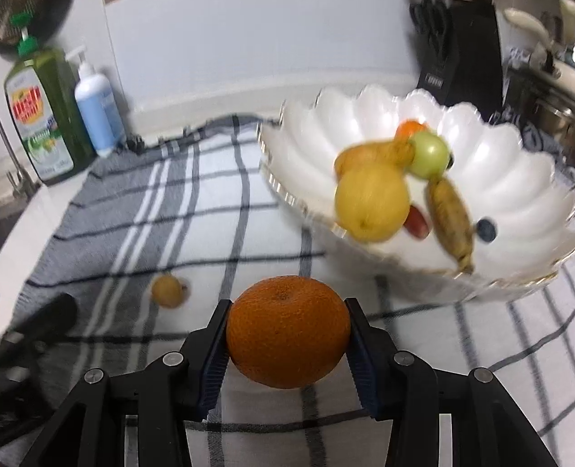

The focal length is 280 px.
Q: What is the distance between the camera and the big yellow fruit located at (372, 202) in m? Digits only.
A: 0.172
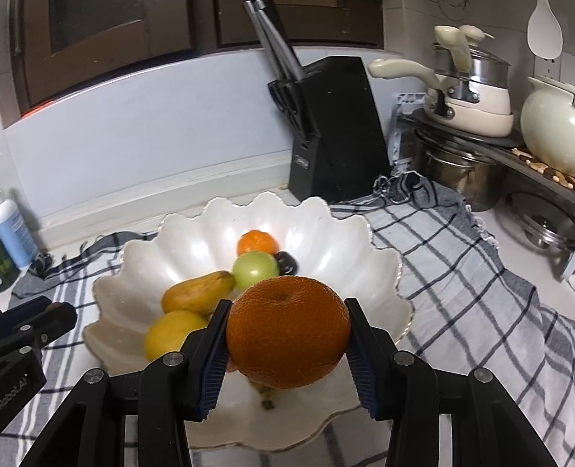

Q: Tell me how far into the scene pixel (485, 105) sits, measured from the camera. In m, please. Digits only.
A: 0.320
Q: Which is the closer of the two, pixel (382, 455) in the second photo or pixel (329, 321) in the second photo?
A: pixel (329, 321) in the second photo
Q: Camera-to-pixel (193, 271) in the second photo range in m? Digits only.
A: 0.315
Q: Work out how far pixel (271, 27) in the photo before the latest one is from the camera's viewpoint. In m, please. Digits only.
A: 0.345
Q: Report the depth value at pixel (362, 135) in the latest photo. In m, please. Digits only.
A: 0.393
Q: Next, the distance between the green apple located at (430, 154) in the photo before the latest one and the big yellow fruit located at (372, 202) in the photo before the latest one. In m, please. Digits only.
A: 0.111
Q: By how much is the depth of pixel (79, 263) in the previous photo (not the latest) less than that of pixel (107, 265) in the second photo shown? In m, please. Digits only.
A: 0.131
